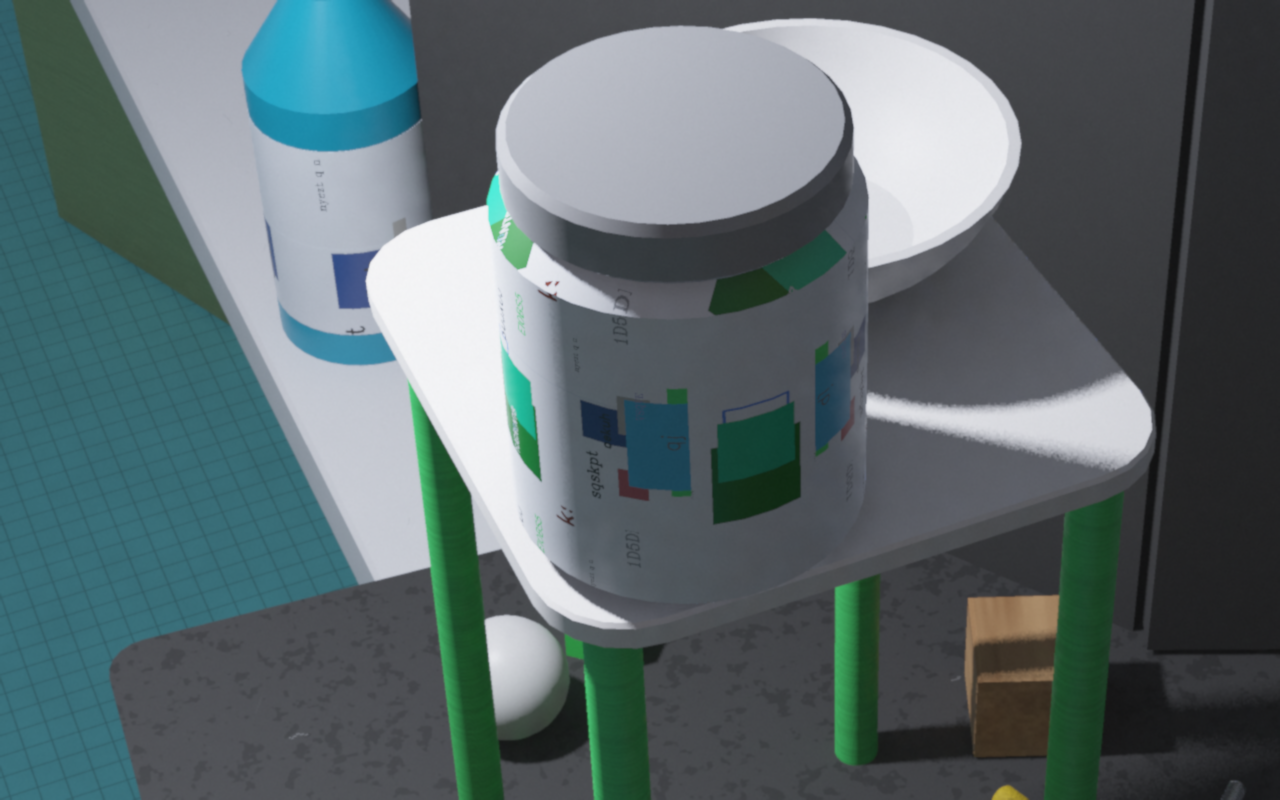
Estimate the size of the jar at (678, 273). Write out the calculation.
Actual size: about 12.5 cm
Edges: (678, 26), (678, 603)
Apparent size = 603 - 26 = 577 px
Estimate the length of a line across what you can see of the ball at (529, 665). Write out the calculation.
Actual size: about 3.6 cm
Edges: (524, 618), (536, 732)
Apparent size = sqrt((536 - 524)^2 + (732 - 618)^2) = 115 px
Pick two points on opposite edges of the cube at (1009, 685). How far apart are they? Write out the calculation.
Actual size: about 5.0 cm
Edges: (1006, 755), (1013, 597)
Apparent size = sqrt((1013 - 1006)^2 + (755 - 597)^2) = 158 px
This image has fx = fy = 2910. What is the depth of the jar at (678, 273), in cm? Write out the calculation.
Distance from the camera = focal length * actual size / apparent size = 2910 * 12.5 / 577 = 63.0 cm
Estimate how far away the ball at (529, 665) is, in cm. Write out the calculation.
Distance from the camera = focal length * actual size / apparent size = 2910 * 3.6 / 115 = 91.1 cm
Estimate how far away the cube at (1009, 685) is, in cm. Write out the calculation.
Distance from the camera = focal length * actual size / apparent size = 2910 * 5.0 / 158 = 92.1 cm
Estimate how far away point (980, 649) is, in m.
0.913
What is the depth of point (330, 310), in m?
1.075
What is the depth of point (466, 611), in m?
0.816
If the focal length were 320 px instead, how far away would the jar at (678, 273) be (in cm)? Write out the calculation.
Distance from the camera = focal length * actual size / apparent size = 320 * 12.5 / 577 = 6.9 cm
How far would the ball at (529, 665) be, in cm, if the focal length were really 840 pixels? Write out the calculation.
Distance from the camera = focal length * actual size / apparent size = 840 * 3.6 / 115 = 26.3 cm
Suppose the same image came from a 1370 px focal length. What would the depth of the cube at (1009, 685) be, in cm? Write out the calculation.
Distance from the camera = focal length * actual size / apparent size = 1370 * 5.0 / 158 = 43.4 cm
